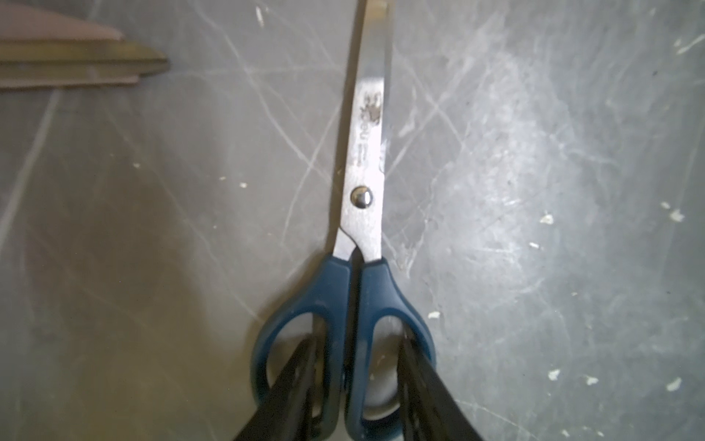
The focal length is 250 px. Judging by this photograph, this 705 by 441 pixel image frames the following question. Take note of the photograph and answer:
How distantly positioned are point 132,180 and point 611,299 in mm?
179

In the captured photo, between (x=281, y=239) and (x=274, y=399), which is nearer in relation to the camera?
(x=274, y=399)

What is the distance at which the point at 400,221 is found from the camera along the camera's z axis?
8.6 cm

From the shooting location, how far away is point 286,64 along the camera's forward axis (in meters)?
0.075

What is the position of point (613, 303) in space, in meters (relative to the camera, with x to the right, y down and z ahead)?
(0.102, 0.033, 0.097)

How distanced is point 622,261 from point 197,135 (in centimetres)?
15.7

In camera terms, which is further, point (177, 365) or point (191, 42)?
point (177, 365)

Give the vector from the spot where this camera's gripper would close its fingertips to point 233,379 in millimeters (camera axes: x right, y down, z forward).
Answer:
(-48, 11, 2)

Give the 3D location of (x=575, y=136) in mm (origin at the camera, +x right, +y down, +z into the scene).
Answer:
(74, -24, 83)

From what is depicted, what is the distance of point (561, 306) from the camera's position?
0.315 ft

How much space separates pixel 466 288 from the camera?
0.093m

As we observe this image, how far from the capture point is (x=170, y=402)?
98 mm

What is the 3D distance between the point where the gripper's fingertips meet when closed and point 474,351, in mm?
48

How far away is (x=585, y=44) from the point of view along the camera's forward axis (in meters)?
0.077

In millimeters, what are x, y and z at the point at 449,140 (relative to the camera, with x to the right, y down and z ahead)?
(31, -22, 82)

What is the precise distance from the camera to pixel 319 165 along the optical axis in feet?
0.267

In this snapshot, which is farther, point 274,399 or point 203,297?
point 203,297

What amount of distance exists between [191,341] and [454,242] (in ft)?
0.341

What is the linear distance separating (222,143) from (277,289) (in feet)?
0.165

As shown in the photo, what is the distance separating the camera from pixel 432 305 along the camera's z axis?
0.094 metres

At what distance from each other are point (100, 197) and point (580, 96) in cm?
16.1

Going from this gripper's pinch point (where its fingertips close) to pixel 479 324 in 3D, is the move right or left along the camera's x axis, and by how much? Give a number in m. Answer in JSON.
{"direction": "right", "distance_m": 0.049}

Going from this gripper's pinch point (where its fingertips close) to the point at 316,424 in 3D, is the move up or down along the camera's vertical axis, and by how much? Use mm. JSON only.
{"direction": "down", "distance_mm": 26}

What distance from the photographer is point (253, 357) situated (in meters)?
0.091

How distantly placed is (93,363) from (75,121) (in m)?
0.082
